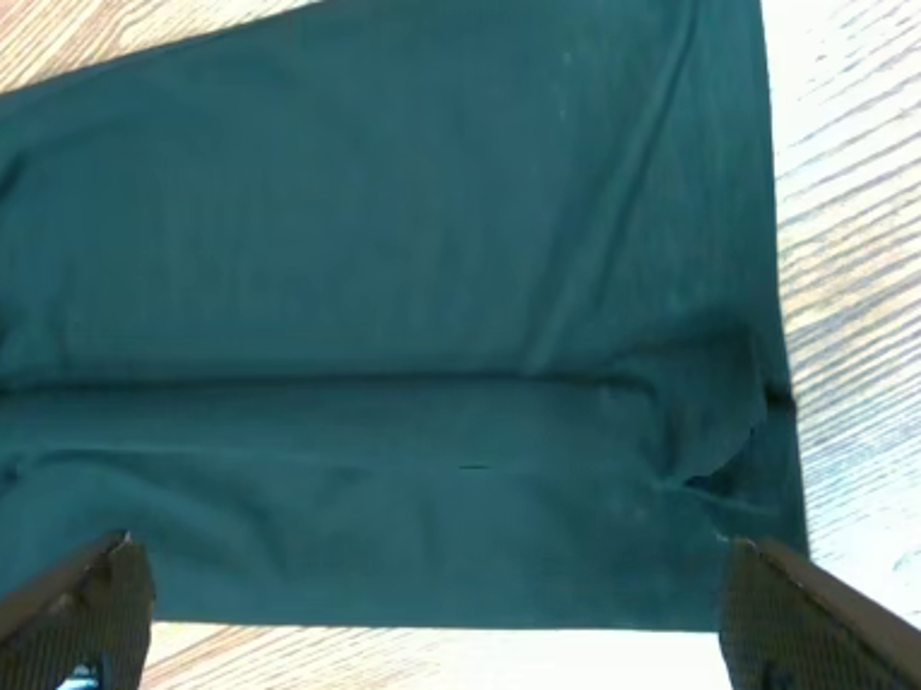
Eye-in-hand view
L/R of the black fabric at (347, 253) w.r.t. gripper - Left
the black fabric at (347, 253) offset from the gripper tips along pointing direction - 10.1in
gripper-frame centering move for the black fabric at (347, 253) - 1.6in to the left / 2.4in down
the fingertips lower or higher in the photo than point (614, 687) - Higher
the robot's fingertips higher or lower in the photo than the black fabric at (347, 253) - Lower
